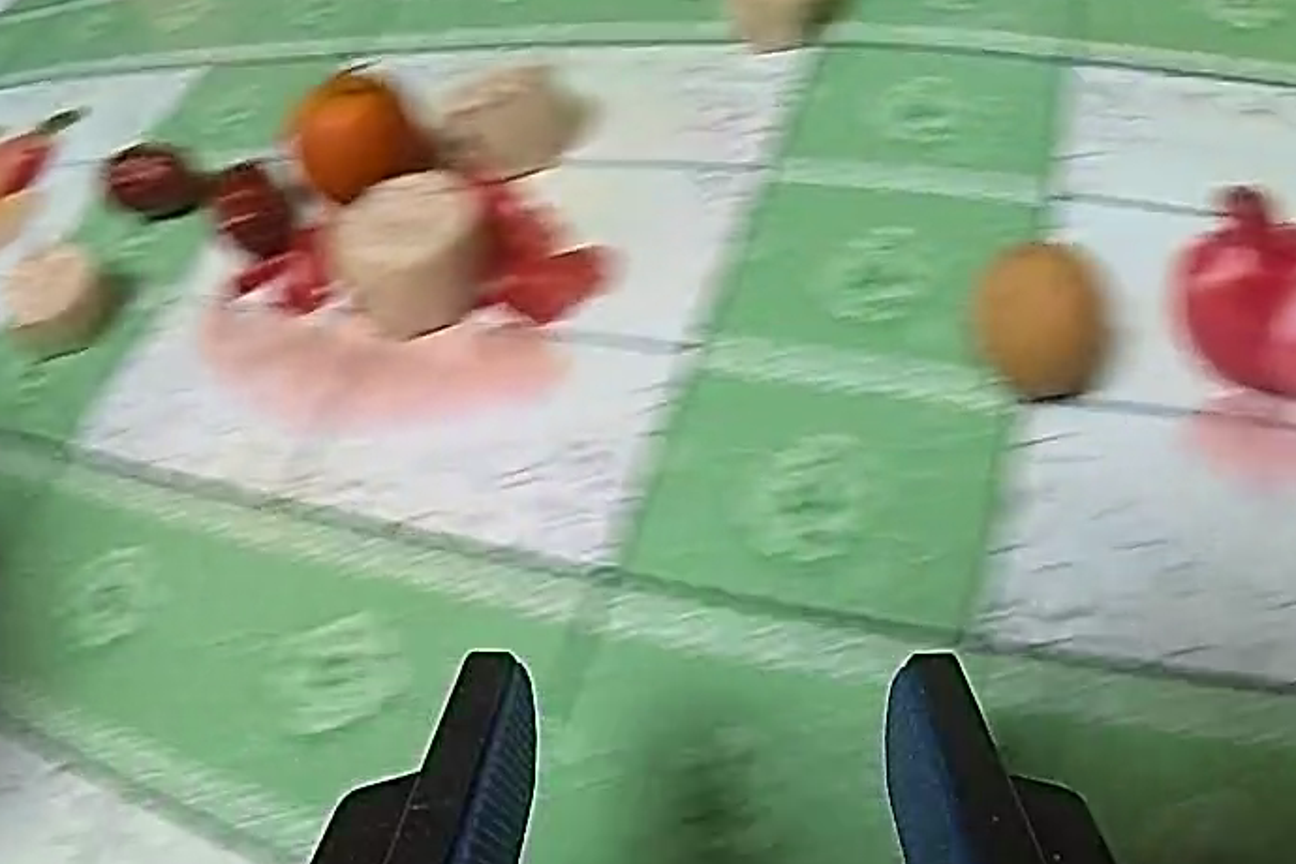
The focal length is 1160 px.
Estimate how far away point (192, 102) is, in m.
0.319
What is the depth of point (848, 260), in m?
0.214
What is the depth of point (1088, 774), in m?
0.143
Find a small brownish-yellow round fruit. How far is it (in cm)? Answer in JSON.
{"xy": [1041, 312], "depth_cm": 17.3}
